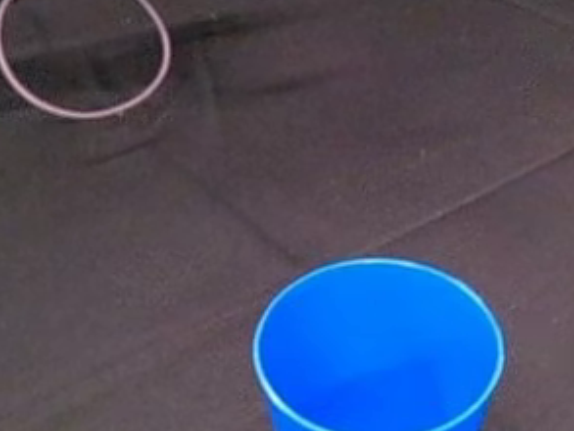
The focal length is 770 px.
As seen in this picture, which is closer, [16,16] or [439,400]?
[439,400]

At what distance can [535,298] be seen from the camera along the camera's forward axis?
12.61 inches

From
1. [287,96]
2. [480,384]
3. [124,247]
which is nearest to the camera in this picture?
[480,384]

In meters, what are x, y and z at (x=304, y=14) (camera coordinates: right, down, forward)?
(0.014, -0.146, 0.566)

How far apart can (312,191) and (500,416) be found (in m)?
0.16

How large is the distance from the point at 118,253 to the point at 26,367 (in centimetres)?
7.1

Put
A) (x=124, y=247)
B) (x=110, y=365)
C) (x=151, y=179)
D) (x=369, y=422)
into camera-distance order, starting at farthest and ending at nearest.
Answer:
(x=151, y=179) → (x=124, y=247) → (x=110, y=365) → (x=369, y=422)

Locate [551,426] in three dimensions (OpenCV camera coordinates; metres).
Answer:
(0.095, 0.076, 0.268)

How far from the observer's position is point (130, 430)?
0.921 ft

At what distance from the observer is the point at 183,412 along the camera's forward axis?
0.28 m

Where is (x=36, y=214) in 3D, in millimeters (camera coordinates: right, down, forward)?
(-120, 0, 386)

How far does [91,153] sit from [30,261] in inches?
3.46

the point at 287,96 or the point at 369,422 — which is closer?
the point at 369,422

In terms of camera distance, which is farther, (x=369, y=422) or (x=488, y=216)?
(x=488, y=216)

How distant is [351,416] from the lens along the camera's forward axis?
0.25 m

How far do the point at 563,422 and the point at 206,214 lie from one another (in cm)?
19.2

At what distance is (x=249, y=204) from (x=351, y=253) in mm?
62

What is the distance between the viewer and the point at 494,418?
27.3 cm

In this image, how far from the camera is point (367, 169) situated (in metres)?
0.40

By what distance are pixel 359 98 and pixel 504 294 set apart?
182 mm

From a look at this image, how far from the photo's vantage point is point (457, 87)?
47.1 centimetres

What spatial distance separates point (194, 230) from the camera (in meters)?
0.37

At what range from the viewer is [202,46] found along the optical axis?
52.9cm
